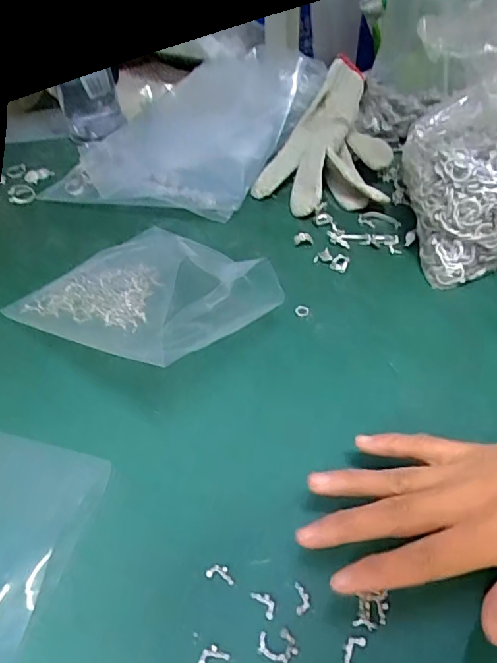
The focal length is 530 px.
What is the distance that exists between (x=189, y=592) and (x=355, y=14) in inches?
89.78

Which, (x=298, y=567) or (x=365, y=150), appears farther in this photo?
(x=365, y=150)

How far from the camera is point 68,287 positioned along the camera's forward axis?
0.412 m

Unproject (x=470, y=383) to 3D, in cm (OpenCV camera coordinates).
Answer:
(14.4, 3.4, 34.2)

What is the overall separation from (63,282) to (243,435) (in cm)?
19.8

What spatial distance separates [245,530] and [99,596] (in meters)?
0.079

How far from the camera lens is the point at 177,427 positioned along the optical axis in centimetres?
32.7

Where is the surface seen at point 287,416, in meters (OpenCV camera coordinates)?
(0.025, 0.055, 0.338)

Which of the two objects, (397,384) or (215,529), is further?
(397,384)

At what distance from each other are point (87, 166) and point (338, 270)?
10.94 inches

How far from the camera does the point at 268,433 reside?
327 mm

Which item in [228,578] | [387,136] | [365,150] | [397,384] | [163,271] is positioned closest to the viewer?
[228,578]

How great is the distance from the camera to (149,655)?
24.1 centimetres

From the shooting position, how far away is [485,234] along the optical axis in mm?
388

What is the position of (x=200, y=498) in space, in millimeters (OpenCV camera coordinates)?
(-27, 93, 294)

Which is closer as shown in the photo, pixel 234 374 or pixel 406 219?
pixel 234 374

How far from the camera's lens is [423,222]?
413 mm

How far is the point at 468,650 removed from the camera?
234 mm

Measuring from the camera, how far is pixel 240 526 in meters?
0.282

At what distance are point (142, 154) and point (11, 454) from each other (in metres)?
0.346

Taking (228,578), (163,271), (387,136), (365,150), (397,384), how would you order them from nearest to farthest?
(228,578) → (397,384) → (163,271) → (365,150) → (387,136)

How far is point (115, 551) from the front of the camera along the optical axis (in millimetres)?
271

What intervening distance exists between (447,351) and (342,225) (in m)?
0.157
